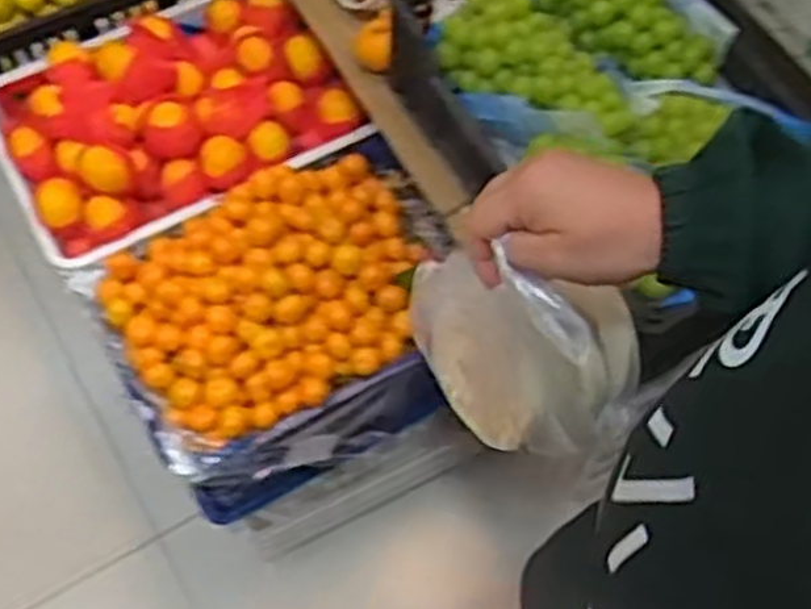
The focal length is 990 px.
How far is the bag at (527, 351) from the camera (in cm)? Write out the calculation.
Edge pixels: (409, 295), (678, 375)
Actual size ≈ 17.6 cm
Size in the image = sqrt((678 - 409)^2 + (375 - 295)^2) = 281 px
Depth = focal length * actual size / size in the image = 990 * 17.6 / 281 = 62.0 cm
